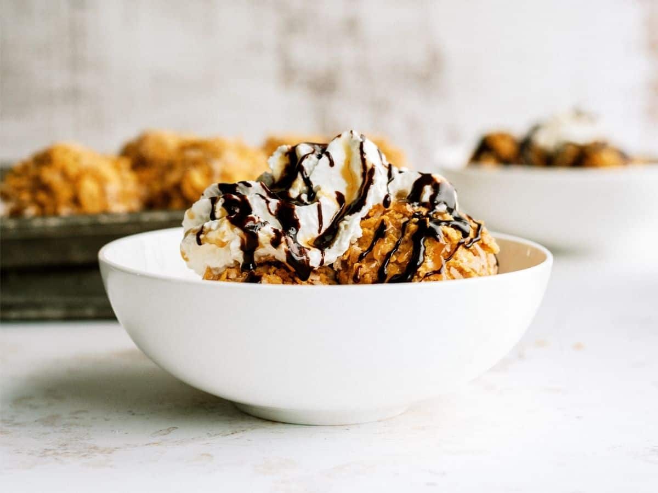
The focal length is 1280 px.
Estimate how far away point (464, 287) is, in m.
0.420
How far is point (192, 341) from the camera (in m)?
0.429
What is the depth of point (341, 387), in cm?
42.6
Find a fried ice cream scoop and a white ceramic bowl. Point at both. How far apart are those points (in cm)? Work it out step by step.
Fried ice cream scoop: at (335, 223), depth ≈ 46.9 cm
White ceramic bowl: at (319, 330), depth ≈ 41.6 cm
Offset across the image ≈ 3.6 cm
Depth offset = 46.9 − 41.6 = 5.3 cm
Distance = √(offset across the image² + depth offset²) = √(3.6² + 5.3²) = 6.4 cm
